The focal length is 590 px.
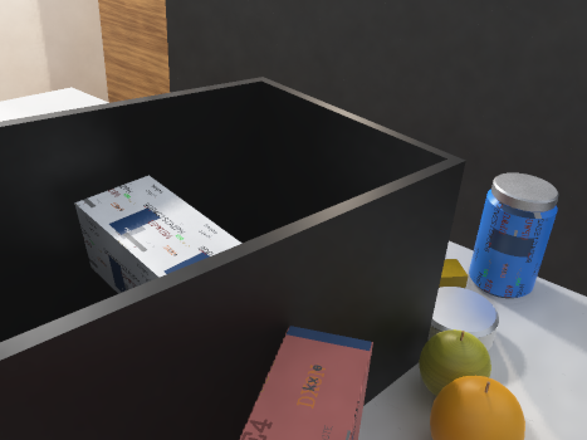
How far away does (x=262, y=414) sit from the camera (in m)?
0.33

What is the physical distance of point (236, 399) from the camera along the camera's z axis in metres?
0.39

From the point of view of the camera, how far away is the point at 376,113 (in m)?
1.09

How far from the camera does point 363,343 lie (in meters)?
0.38

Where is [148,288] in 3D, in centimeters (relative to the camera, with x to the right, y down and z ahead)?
(-7.1, 3.4, 30.7)

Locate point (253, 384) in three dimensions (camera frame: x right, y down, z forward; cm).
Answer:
(-2.6, 10.8, 39.4)

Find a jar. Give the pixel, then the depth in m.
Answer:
(513, 234), 0.631 m

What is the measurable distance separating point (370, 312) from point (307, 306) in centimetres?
8.5

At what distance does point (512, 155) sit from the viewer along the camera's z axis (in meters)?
0.94

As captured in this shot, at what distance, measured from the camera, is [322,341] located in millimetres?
381

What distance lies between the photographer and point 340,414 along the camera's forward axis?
1.078 feet

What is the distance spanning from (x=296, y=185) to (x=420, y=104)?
0.48 m

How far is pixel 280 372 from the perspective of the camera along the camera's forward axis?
1.166ft
